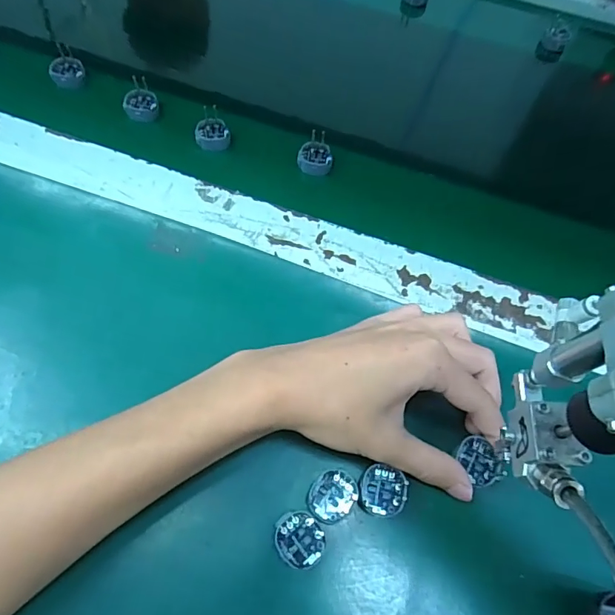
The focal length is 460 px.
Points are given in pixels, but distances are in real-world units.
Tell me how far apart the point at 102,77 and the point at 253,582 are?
0.446 metres

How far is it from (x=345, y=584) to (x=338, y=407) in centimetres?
9.7

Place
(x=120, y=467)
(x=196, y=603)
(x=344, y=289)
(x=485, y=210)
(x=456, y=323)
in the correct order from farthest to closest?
(x=485, y=210), (x=344, y=289), (x=456, y=323), (x=196, y=603), (x=120, y=467)

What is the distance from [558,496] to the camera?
17.3cm

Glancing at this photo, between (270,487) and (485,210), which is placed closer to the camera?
(270,487)

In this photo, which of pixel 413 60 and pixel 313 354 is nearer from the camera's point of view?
pixel 313 354

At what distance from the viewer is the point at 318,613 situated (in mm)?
238

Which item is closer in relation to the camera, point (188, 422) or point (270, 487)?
point (188, 422)

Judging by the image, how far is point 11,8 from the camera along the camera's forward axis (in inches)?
45.65

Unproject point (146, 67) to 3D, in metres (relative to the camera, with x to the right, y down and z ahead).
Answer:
(-0.417, -0.623, 1.181)

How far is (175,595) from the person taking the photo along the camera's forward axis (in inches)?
9.33

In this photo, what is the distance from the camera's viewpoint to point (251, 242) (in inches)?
13.27

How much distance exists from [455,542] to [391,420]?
0.269 feet

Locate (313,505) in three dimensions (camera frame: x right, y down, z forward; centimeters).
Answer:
(0.3, 11.0, 25.3)

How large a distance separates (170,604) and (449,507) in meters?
0.158

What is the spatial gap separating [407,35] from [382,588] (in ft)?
3.893

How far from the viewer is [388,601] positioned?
0.791ft

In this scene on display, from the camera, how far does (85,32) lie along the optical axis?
1.126m

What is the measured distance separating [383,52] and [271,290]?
106.6cm

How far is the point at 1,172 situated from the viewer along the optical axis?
0.356 meters

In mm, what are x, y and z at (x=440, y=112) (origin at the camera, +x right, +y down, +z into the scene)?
(328, -480, 1126)

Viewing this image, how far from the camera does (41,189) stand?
0.348 metres

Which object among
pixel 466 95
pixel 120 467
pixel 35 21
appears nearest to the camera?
pixel 120 467
